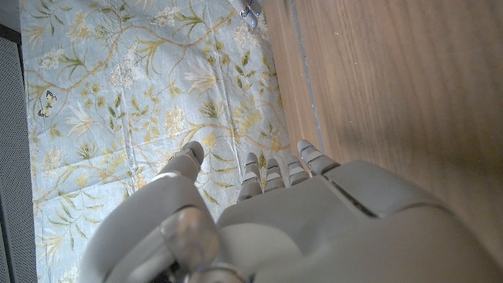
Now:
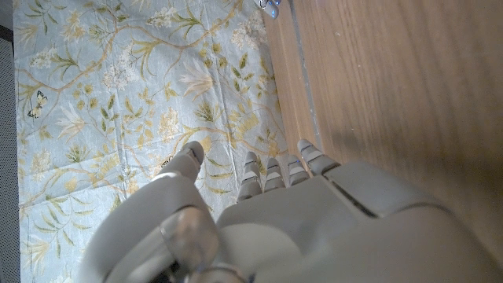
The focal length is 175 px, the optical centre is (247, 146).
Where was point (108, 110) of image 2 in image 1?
[115, 108]
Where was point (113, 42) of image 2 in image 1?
[118, 42]
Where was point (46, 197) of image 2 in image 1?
[59, 193]
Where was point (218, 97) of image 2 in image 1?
[222, 94]
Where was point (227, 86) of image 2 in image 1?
[230, 83]
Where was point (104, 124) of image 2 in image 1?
[112, 122]
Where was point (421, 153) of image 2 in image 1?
[409, 141]
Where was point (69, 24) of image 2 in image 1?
[75, 25]
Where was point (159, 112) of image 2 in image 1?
[165, 110]
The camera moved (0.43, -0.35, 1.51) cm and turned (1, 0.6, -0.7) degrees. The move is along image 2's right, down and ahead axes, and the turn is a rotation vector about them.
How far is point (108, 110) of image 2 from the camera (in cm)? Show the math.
In image 1: (115, 108)
Lens distortion: small
Without the rotation = (115, 108) rotated by (-1, -0.6, 0.7) degrees = (113, 109)
Disparity in x = 113 - 108 = 5 px, too small to triangulate
Depth ~ 55.0 cm
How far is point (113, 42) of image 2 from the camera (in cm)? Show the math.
In image 1: (118, 42)
Lens distortion: small, but non-square pixels can throw off triangulation
Depth ~ 56.7 cm
